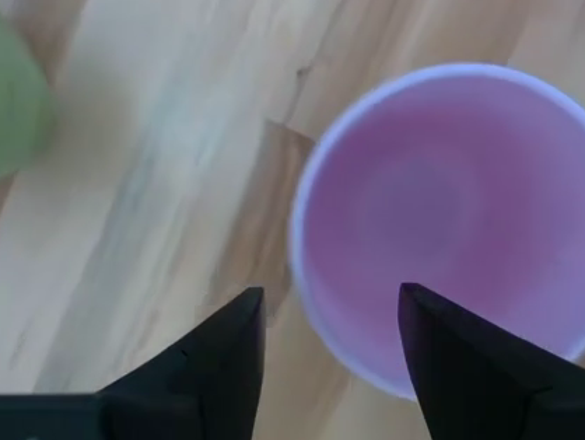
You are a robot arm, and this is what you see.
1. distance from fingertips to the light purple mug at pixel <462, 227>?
Approximately 10.8 cm
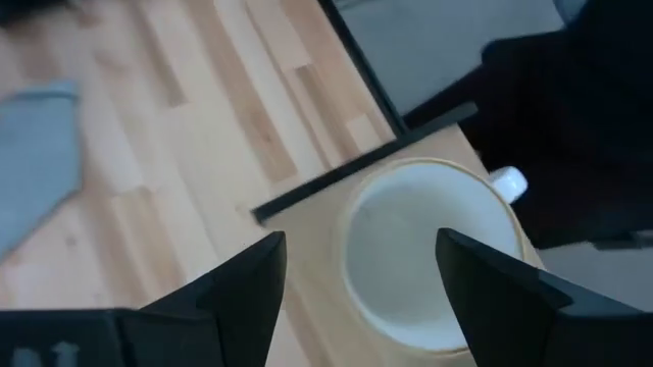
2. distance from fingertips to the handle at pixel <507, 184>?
Approximately 13.0 cm
